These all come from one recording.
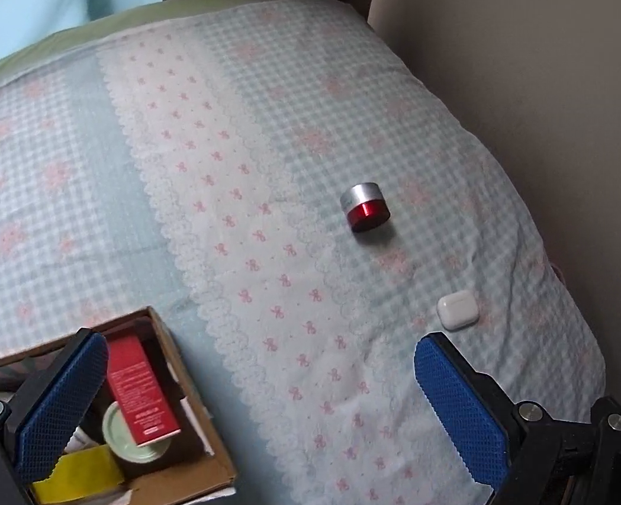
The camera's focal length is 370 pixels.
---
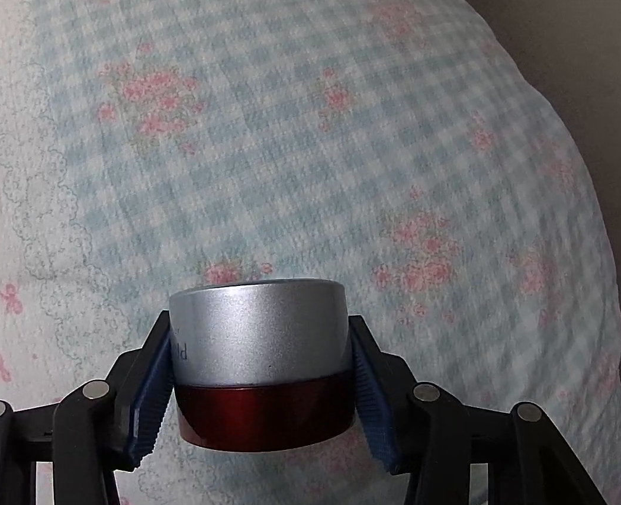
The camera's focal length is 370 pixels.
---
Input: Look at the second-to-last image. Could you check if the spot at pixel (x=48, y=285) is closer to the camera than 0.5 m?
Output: Yep.
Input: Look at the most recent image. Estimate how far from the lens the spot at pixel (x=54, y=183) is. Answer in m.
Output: 0.145 m.
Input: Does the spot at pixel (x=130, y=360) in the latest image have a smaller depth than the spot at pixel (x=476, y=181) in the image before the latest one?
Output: Yep.
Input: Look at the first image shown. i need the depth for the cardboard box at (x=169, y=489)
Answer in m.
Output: 0.254 m.
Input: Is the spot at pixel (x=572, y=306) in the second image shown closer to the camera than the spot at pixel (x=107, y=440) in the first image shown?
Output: Yep.
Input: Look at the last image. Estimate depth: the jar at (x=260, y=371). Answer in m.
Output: 0.080 m.
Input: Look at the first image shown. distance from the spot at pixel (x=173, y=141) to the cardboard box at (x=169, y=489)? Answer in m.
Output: 0.420 m.
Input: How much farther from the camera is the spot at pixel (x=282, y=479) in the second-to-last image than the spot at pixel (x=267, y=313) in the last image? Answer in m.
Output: 0.254 m.
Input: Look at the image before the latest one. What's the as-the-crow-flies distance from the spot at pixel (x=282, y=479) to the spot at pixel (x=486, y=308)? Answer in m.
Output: 0.338 m.
